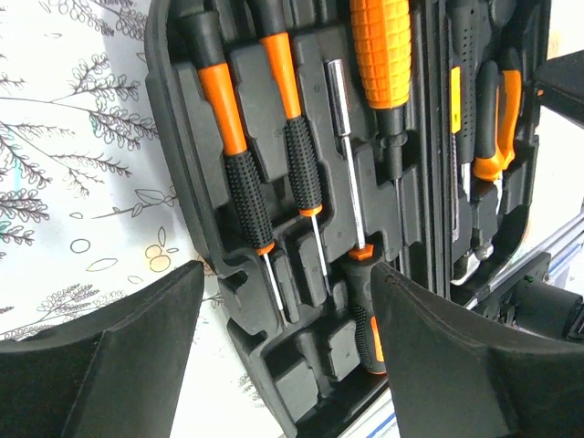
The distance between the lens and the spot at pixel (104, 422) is 7.3 centimeters.
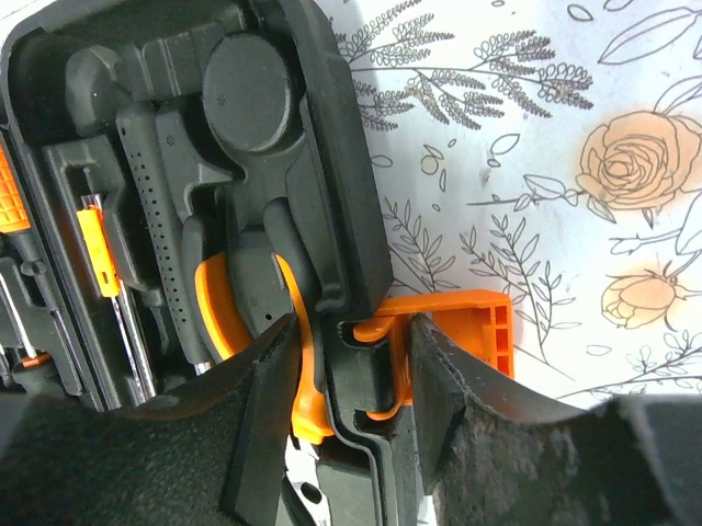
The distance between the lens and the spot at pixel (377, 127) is 14.0 centimeters.
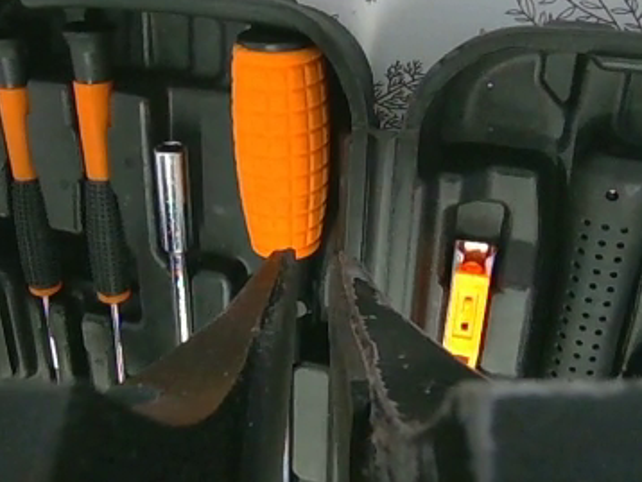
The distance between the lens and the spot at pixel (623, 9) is 17.1 centimeters.
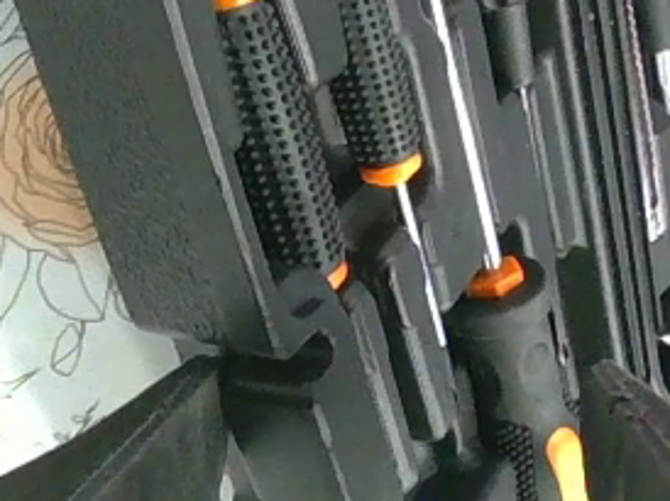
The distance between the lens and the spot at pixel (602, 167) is 22.3 centimeters.
